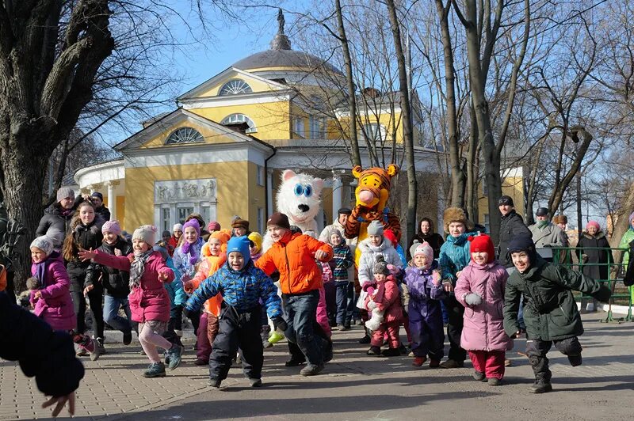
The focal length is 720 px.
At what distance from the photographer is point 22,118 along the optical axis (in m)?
12.6

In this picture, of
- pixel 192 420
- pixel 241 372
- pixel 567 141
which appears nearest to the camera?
pixel 192 420

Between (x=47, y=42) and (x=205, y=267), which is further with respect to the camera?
(x=47, y=42)

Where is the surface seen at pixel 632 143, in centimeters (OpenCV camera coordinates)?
(1064, -226, 2442)

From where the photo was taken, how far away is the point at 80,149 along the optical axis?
122 feet

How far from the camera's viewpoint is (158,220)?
42125mm

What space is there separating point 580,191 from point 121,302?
1923 inches

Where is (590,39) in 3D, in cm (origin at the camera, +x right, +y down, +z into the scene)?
(787, -493, 2091)

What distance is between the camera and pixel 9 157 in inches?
502

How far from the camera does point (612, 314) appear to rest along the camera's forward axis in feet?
43.2

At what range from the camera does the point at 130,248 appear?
352 inches

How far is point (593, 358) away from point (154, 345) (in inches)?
194

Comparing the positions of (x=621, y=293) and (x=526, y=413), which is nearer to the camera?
(x=526, y=413)

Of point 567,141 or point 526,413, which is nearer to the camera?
point 526,413

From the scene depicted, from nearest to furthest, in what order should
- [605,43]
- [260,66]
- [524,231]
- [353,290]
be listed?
1. [524,231]
2. [353,290]
3. [605,43]
4. [260,66]

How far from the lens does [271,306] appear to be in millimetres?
6770

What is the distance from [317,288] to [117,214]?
138ft

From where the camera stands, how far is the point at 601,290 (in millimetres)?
6188

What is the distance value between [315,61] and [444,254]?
771 inches

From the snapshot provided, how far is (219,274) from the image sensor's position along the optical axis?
22.9 feet

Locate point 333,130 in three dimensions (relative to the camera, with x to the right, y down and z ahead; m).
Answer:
(0.74, -3.64, 33.09)

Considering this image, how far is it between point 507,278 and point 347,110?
67.5ft

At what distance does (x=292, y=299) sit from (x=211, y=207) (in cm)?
3400
